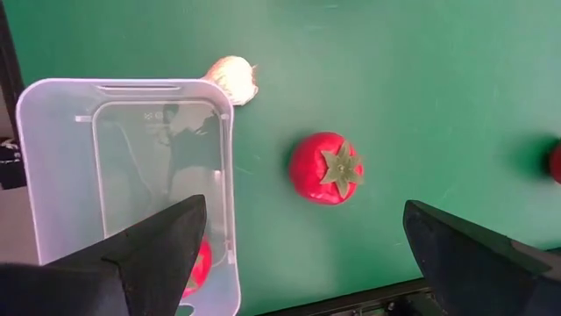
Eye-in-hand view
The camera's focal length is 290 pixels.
**To reach the garlic bulb starting at the red fruit at (326, 170), which would be the wrong way to move in the image, right or left?
(A) left
(B) right**
(B)

**Which of the red fruit at (326, 170) or the garlic bulb leaves more empty space between itself and the top of the image?
(A) the red fruit
(B) the garlic bulb**
(A)

**Which of the red fruit at (326, 170) or the garlic bulb would a wiper moving downward from the image's top border reach sooner?
(A) the red fruit
(B) the garlic bulb**
(B)

**Measured horizontally, which is nearer the right border of the photo: the red fruit at (326, 170) or the garlic bulb?
(A) the garlic bulb
(B) the red fruit**
(B)

